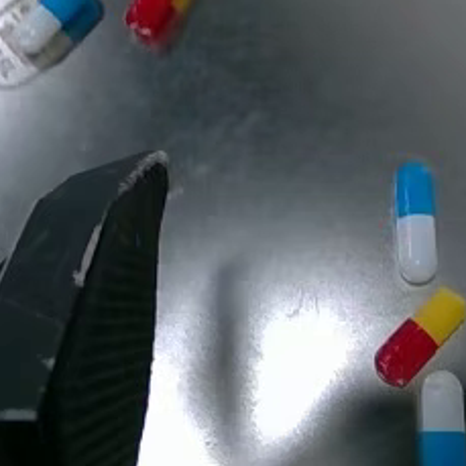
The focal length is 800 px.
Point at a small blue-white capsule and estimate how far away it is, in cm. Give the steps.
Position in the image: (414, 188)
Edge pixels: (412, 163), (417, 283)
Size in the image = √((417 − 412)² + (283 − 163)²) = 120 px
Physical size ≈ 2.3 cm
Distance from the camera = focal length × physical size / size in the image = 800 × 2.3 / 120 = 15.3 cm
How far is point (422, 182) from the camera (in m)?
0.15
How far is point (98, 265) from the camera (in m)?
0.07
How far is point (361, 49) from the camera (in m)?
0.17
